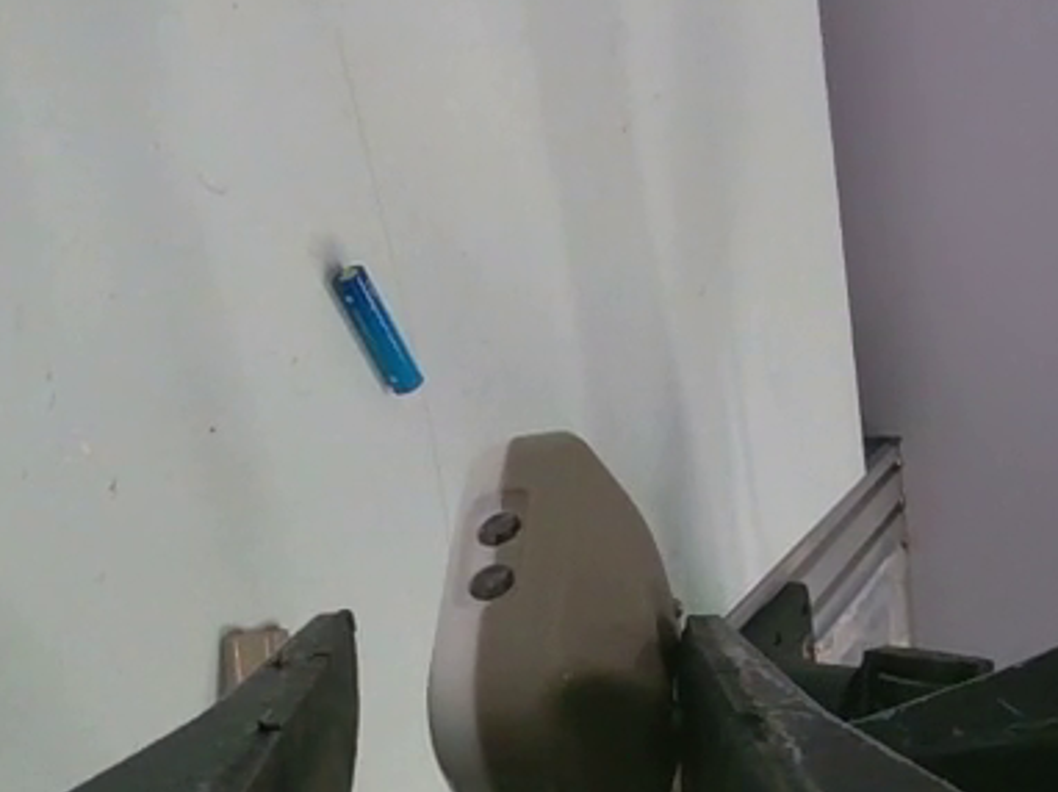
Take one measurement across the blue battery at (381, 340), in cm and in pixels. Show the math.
Actual span ≈ 4.4 cm
Edges: (343, 268), (410, 392)
Span in the image = √((410 - 343)² + (392 - 268)²) = 141 px
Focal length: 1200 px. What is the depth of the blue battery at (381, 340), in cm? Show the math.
Depth = focal length · actual span / span in the image = 1200 · 4.4 / 141 = 37.4 cm
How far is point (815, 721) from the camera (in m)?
0.11
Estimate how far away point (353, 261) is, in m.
0.36
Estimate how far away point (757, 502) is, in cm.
63.2
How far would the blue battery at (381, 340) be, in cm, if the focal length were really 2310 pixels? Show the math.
Depth = focal length · actual span / span in the image = 2310 · 4.4 / 141 = 72.1 cm
